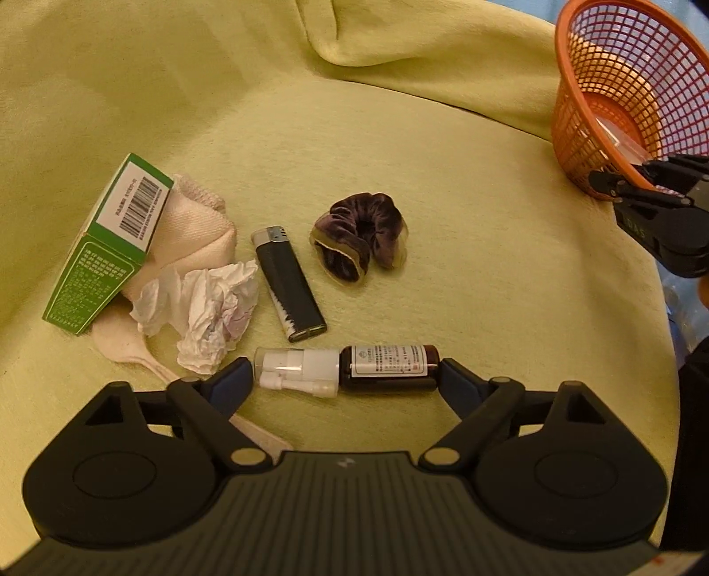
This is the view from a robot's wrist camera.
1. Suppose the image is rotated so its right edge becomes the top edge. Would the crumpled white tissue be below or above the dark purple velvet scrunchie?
below
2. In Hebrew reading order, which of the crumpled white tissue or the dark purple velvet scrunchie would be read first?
the dark purple velvet scrunchie
